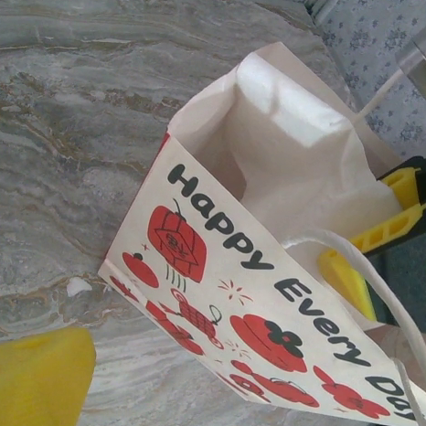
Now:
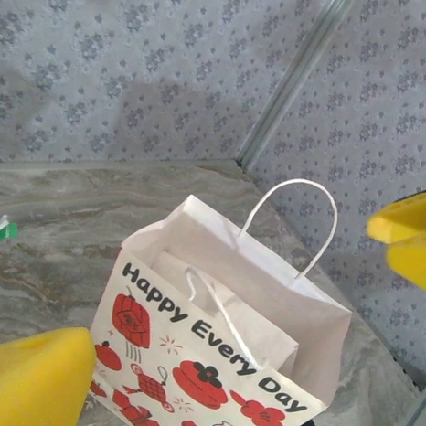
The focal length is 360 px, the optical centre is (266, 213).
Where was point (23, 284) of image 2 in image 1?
[27, 129]
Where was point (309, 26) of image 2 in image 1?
out of view
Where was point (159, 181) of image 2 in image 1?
[207, 16]
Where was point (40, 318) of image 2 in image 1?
[49, 176]
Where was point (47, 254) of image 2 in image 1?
[59, 94]
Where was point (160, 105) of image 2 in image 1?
out of view
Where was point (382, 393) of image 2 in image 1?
out of view
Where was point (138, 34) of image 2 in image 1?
out of view
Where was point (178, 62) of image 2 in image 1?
out of view
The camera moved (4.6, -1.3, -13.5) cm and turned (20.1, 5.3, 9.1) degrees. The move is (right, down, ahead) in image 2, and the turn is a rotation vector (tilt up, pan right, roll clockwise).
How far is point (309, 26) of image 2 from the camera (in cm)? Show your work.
In image 1: out of view, so can't triangulate
Estimated depth ≈ 83.9 cm
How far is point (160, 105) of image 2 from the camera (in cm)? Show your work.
In image 1: out of view, so can't triangulate
Estimated depth ≈ 75.4 cm
